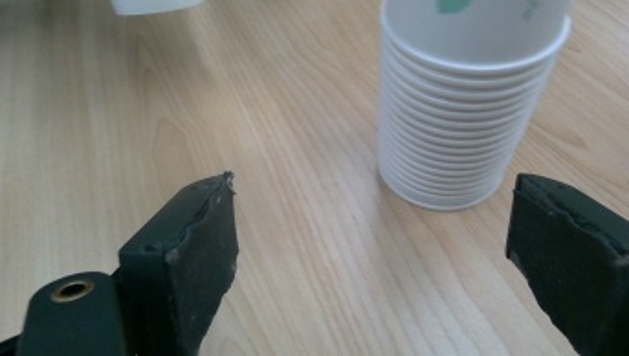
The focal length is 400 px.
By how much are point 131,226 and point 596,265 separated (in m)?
0.223

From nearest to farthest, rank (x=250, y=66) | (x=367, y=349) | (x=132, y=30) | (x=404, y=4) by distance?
(x=404, y=4)
(x=367, y=349)
(x=250, y=66)
(x=132, y=30)

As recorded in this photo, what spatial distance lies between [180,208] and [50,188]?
21.6cm

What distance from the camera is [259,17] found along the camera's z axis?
0.338 metres

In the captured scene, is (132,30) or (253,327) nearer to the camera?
(253,327)

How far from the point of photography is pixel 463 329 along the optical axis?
17.4 centimetres

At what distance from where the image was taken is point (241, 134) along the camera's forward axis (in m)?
0.260

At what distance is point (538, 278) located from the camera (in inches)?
3.29

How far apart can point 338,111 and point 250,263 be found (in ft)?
0.378

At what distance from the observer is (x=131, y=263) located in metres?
0.067

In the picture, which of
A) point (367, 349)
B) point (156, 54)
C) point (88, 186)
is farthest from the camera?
point (156, 54)

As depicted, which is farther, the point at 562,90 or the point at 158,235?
the point at 562,90

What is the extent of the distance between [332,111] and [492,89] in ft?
0.428

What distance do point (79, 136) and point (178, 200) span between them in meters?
0.232

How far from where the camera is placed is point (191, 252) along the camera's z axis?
0.242 feet

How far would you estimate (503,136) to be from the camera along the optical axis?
6.71 inches

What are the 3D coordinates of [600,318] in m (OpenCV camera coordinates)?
(0.050, 0.024, 0.065)

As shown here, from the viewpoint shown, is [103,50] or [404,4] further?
[103,50]

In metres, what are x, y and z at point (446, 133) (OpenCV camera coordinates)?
(0.057, -0.019, 0.167)

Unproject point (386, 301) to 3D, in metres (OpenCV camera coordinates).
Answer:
(0.034, 0.058, 0.186)

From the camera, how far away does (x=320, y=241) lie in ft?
0.686

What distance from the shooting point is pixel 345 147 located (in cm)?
24.4

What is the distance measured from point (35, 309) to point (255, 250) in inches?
5.91
